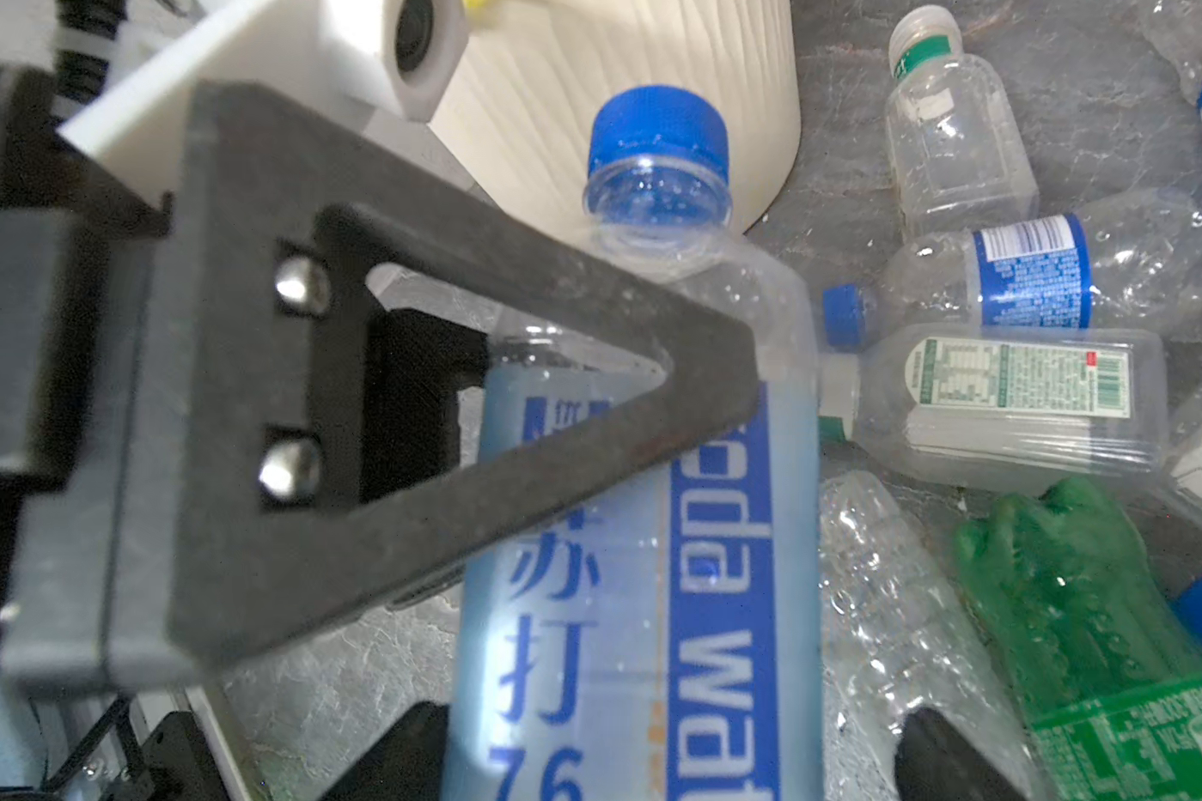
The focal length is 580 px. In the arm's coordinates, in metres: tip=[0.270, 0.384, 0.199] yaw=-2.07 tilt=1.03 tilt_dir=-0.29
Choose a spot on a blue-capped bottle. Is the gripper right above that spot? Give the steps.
Blue-capped bottle: pixel (636, 717)
Where the gripper would land: (670, 730)
Gap right in the image ≈ 0.000 m
Gap up in the image ≈ 0.001 m
Image right, in the arm's axes = (cos(yaw), sin(yaw)) = (cos(-2.07), sin(-2.07)) = (-0.479, -0.878)
Image up, in the arm's axes = (-sin(yaw), cos(yaw)) = (0.878, -0.479)
Move = gap right × image right + gap up × image up = 0.000 × (-0.479, -0.878) + 0.001 × (0.878, -0.479) = (0.001, 0.000) m
Target = tip + move = (0.270, 0.384) + (0.001, 0.000) = (0.271, 0.384) m
Distance to move = √(0.001² + 0.000²) = 0.001 m
Lined up (within 0.02 m)? 0.001 < 0.02, so yes
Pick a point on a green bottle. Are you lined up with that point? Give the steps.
Green bottle: pixel (1180, 796)
Where the gripper would land: (670, 730)
Gap right in the image ≈ 0.107 m
Gap up in the image ≈ -0.013 m
Image right, in the arm's axes = (cos(yaw), sin(yaw)) = (cos(-2.07), sin(-2.07)) = (-0.479, -0.878)
Image up, in the arm's axes = (-sin(yaw), cos(yaw)) = (0.878, -0.479)
Move = gap right × image right + gap up × image up = 0.107 × (-0.479, -0.878) + (-0.013) × (0.878, -0.479) = (-0.063, -0.088) m
Target = tip + move = (0.270, 0.384) + (-0.063, -0.088) = (0.207, 0.296) m
Distance to move = √((-0.063)² + (-0.088)²) = 0.108 m
Lined up (within 0.02 m)? 0.108 ≥ 0.02, so no
